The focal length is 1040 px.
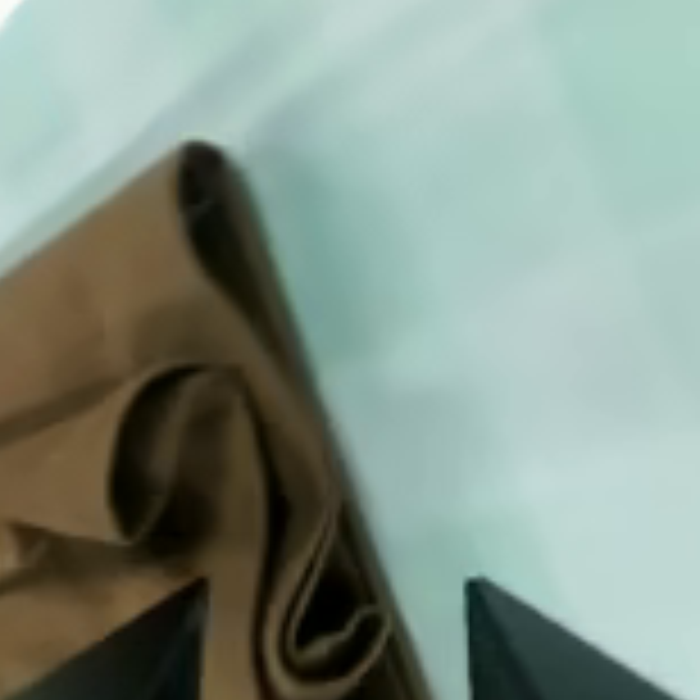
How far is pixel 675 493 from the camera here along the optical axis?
0.633 feet

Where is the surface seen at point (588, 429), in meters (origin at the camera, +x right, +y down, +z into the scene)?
(0.046, 0.015, 0.200)

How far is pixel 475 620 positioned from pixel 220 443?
7.6cm

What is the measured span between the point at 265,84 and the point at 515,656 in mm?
130

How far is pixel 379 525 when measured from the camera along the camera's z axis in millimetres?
241

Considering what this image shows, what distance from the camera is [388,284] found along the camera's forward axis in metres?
0.220

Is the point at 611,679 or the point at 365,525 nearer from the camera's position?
the point at 611,679

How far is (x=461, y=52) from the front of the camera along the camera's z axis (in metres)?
0.194

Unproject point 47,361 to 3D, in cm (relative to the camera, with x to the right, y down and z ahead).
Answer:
(-7.4, 0.3, 25.2)

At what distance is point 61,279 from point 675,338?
142mm

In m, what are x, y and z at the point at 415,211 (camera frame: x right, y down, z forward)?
(0.013, -0.028, 0.211)

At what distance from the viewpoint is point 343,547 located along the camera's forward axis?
0.241 metres

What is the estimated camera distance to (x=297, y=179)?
0.227 m

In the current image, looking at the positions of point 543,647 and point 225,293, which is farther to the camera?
point 225,293

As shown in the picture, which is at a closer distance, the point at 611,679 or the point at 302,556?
the point at 611,679

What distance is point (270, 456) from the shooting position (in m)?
0.234

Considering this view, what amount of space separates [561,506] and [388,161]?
7.8 centimetres

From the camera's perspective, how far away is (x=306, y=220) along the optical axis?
0.749 ft

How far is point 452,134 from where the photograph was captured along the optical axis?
0.200 meters

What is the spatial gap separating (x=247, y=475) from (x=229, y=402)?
0.017m

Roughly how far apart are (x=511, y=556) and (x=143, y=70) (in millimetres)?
140
